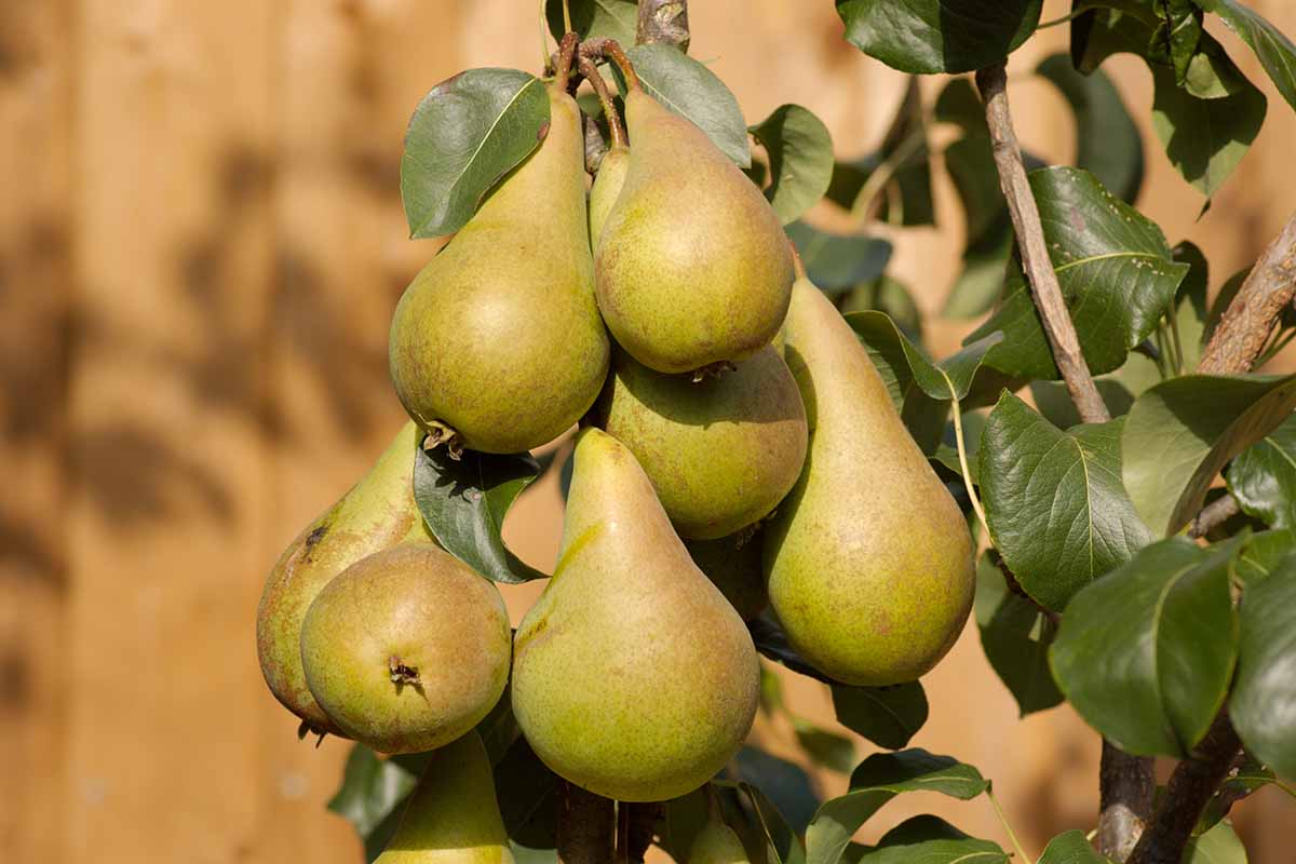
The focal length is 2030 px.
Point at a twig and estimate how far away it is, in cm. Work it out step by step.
Pixel: (1036, 247)
Edge pixels: (984, 69), (1090, 421)
Apparent span = √((1090 − 984)² + (421 − 69)²) = 368 px
True span ≈ 12.8 cm
Depth = focal length × true span ÷ apparent span = 2030 × 12.8 ÷ 368 = 70.6 cm
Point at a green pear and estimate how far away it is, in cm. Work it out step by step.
Pixel: (862, 520)
Edge pixels: (804, 279), (893, 683)
Apparent span = √((893 − 804)² + (683 − 279)²) = 414 px
True span ≈ 12.2 cm
Depth = focal length × true span ÷ apparent span = 2030 × 12.2 ÷ 414 = 59.8 cm
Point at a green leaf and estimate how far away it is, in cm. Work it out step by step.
Pixel: (1151, 647)
Edge pixels: (1115, 742), (1195, 545)
Apparent span = √((1195 − 1115)² + (742 − 545)²) = 213 px
True span ≈ 5.1 cm
Depth = focal length × true span ÷ apparent span = 2030 × 5.1 ÷ 213 = 48.6 cm
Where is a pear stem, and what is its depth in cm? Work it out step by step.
Pixel: (603, 98)
Edge pixels: (582, 54), (623, 147)
Apparent span = √((623 − 582)² + (147 − 54)²) = 102 px
True span ≈ 3.1 cm
Depth = focal length × true span ÷ apparent span = 2030 × 3.1 ÷ 102 = 61.7 cm
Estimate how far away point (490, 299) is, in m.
0.562
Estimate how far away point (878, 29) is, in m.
0.705
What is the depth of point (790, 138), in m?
0.745
